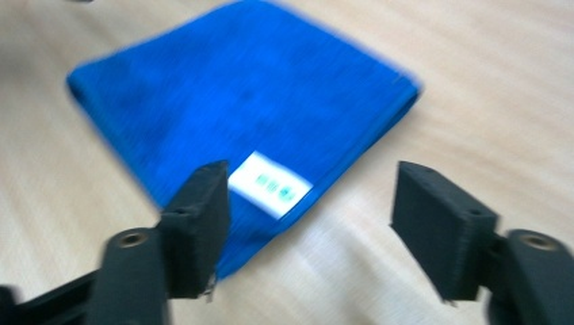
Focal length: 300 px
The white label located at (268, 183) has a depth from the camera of 14.1 centimeters.
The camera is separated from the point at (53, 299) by 5.7 centimeters.
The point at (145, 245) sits 6.2 centimeters from the camera.
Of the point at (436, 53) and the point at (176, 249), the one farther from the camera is the point at (436, 53).
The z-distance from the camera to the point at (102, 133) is 17.0 centimeters.
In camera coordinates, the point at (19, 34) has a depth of 23.8 centimeters.
